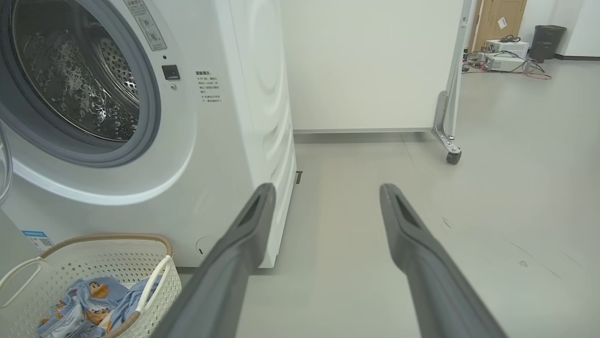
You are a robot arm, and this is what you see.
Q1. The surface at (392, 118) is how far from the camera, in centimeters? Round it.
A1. About 106 cm.

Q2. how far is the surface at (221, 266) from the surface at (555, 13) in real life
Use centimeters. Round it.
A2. About 376 cm.

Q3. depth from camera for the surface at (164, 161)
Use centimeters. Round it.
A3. About 49 cm.

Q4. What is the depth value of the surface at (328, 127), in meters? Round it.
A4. About 1.11 m.

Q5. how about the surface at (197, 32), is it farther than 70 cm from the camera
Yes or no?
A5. No.

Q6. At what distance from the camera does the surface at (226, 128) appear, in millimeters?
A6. About 419 mm.

